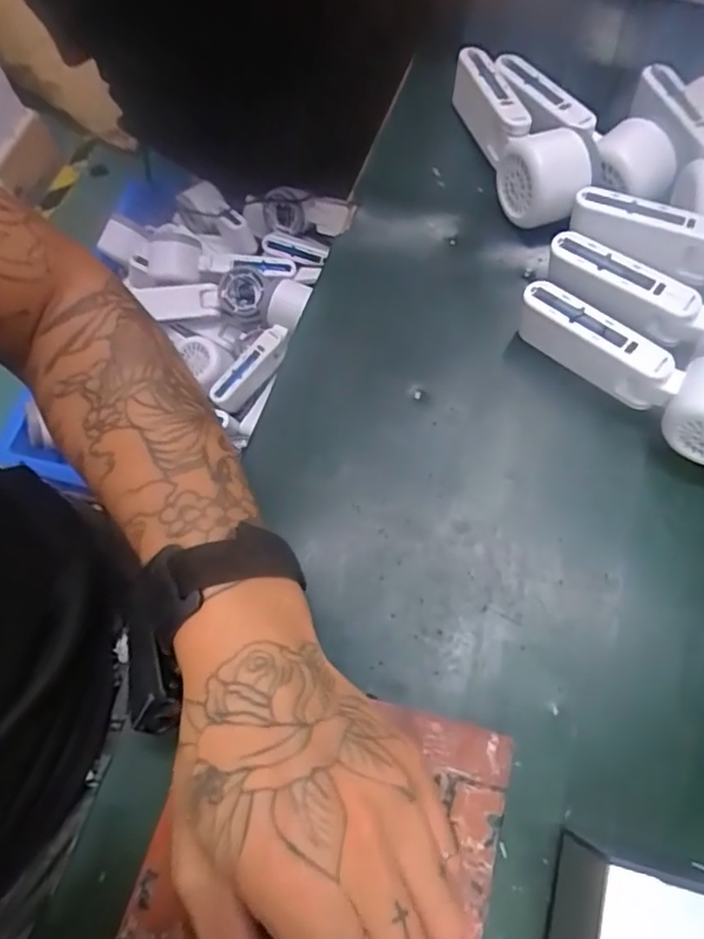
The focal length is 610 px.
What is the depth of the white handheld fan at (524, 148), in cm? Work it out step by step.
Edge pixels: (470, 46), (555, 222)
Physical span ≈ 14.8 cm
Apparent span = sqrt((555 - 470)^2 + (222 - 46)^2) = 195 px
Distance = focal length * physical span / apparent span = 610 * 14.8 / 195 = 46.3 cm
